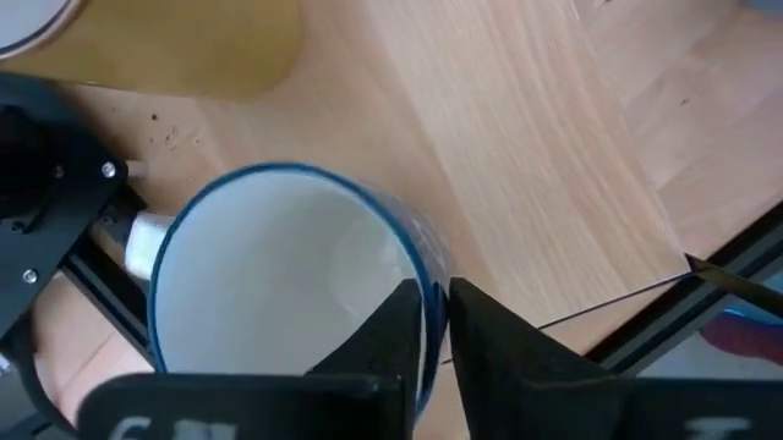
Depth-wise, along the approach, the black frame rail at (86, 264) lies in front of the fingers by 0.170 m.
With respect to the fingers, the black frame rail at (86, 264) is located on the left.
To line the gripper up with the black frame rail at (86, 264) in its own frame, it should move 0.244 m left and 0.074 m down.
